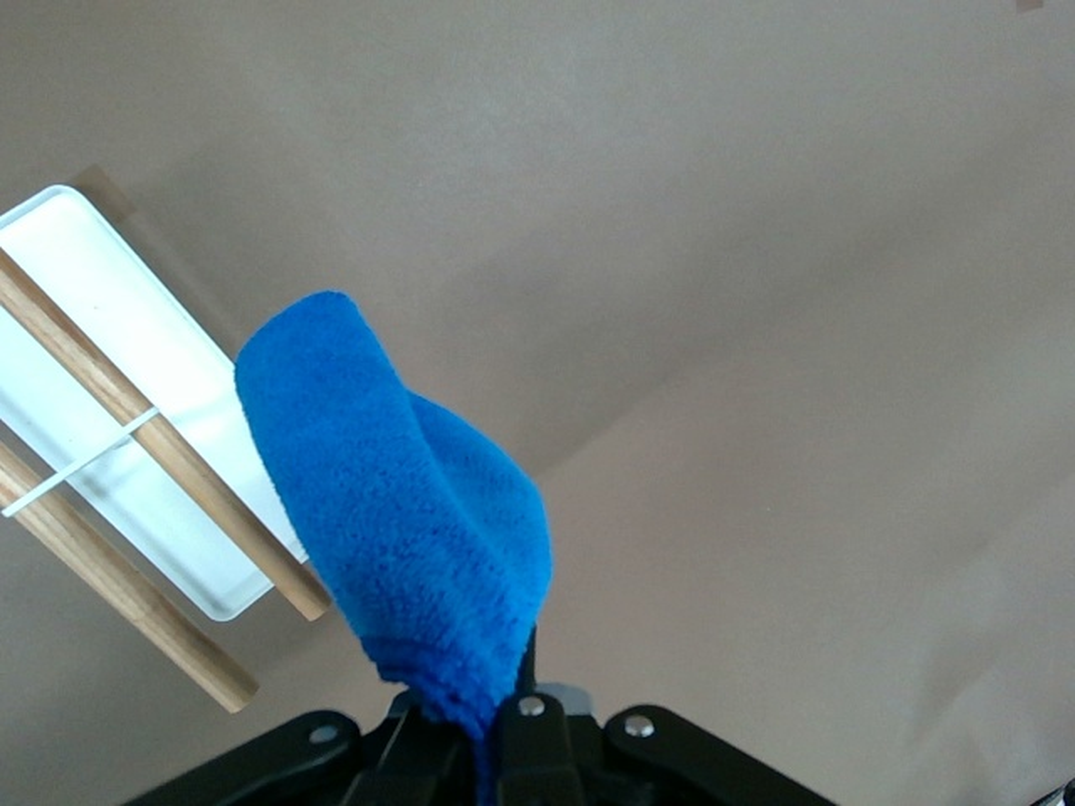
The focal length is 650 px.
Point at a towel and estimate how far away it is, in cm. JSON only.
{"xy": [415, 519], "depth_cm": 12.8}
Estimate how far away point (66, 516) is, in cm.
26.3
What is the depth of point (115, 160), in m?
0.35
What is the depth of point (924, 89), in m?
0.51
